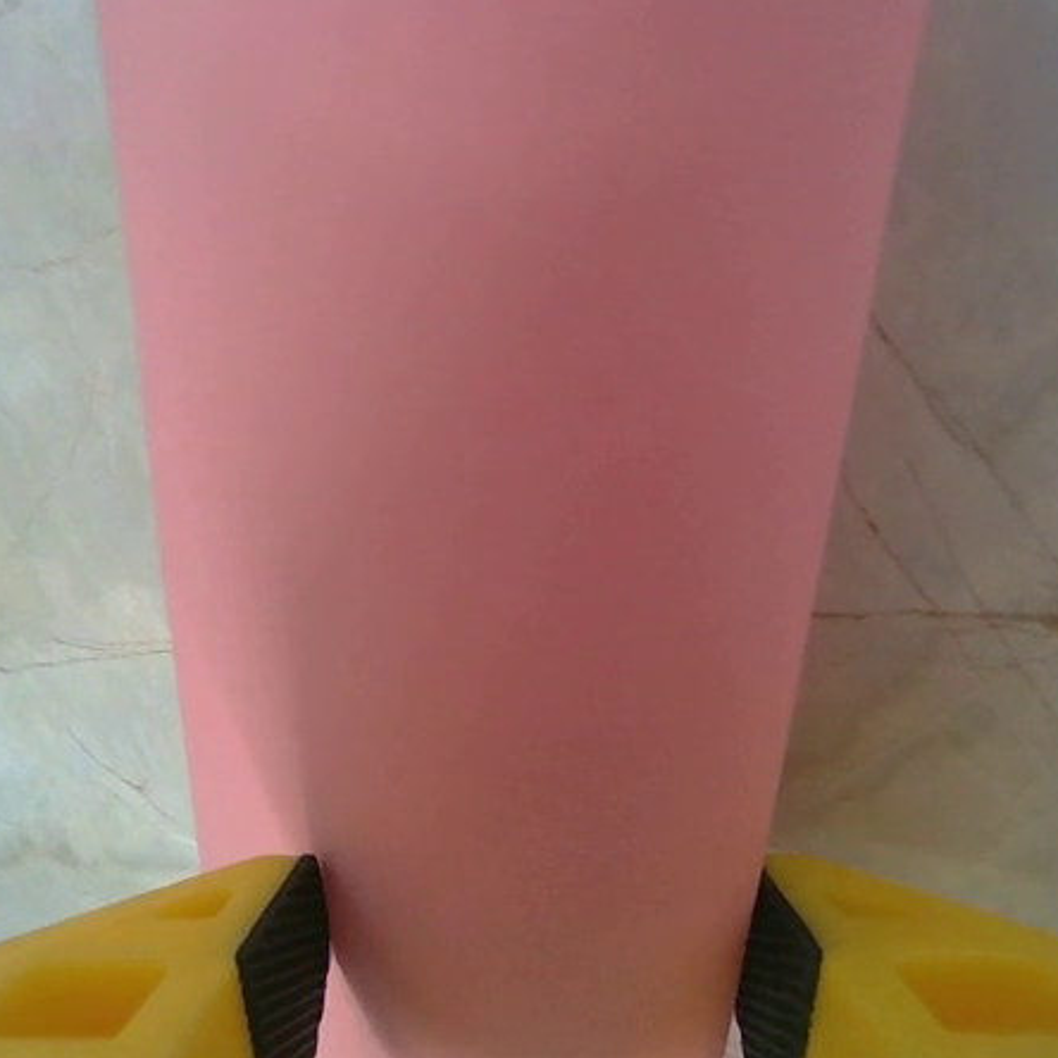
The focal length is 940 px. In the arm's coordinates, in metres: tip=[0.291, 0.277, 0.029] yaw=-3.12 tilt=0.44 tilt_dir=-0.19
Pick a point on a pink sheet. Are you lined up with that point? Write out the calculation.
Pink sheet: pixel (503, 253)
Going straight down, the gripper lands at: (525, 902)
Error right in the picture ≈ 0.002 m
Error up in the picture ≈ 0.062 m
Picture right, in the arm's axes = (cos(yaw), sin(yaw)) = (cos(-3.12), sin(-3.12)) = (-1.000, -0.022)
Picture up, in the arm's axes = (-sin(yaw), cos(yaw)) = (0.022, -1.000)
Move = error right × picture right + error up × picture up = 0.002 × (-1.000, -0.022) + 0.062 × (0.022, -1.000) = (-0.001, -0.062) m
New position = tip + move = (0.291, 0.277) + (-0.001, -0.062) = (0.290, 0.215) m
Length of the move = √((-0.001)² + (-0.062)²) = 0.062 m
Lined up (within 0.02 m)? 0.062 ≥ 0.02, so no
